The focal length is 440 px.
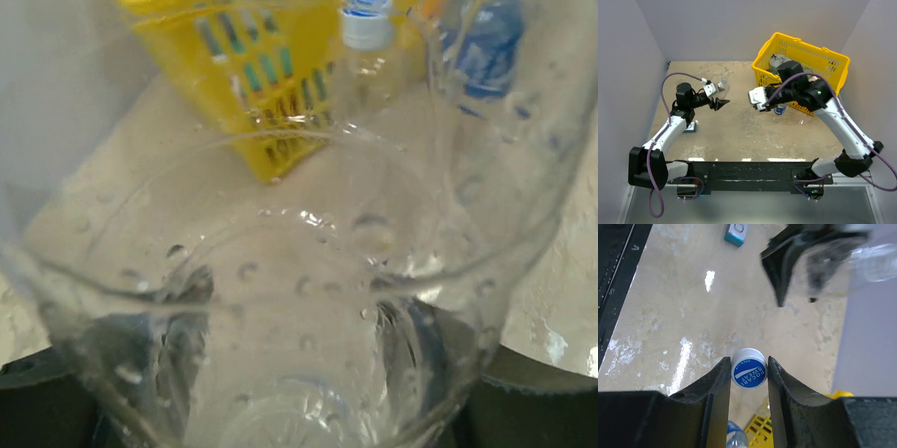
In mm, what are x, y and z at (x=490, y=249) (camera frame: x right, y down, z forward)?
(179, 23, 397)

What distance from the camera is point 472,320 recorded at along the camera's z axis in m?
0.360

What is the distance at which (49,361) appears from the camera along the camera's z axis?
0.082 m

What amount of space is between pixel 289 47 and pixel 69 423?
0.332 meters

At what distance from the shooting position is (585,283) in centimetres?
34.2

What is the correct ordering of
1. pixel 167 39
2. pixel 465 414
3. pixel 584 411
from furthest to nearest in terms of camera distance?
pixel 167 39 > pixel 465 414 > pixel 584 411

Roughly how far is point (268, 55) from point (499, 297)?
10.96 inches

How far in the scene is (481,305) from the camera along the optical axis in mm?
363

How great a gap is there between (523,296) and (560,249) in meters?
0.057

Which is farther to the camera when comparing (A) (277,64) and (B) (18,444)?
(A) (277,64)

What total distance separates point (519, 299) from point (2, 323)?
49.2cm

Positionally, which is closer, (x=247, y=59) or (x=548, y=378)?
(x=548, y=378)

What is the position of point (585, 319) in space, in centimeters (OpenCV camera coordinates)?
(22.3, 7.4, 32.8)

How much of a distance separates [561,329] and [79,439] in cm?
35.4

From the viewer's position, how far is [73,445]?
67 millimetres

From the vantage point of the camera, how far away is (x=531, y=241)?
15.45 inches

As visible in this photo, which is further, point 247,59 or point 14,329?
point 14,329

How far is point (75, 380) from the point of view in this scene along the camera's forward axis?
67 millimetres

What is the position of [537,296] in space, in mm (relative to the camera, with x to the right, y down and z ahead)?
(194, 59, 345)

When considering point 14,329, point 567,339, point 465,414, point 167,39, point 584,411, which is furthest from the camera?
point 14,329

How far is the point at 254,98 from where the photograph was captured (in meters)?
0.367

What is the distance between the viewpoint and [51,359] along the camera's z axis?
79 mm
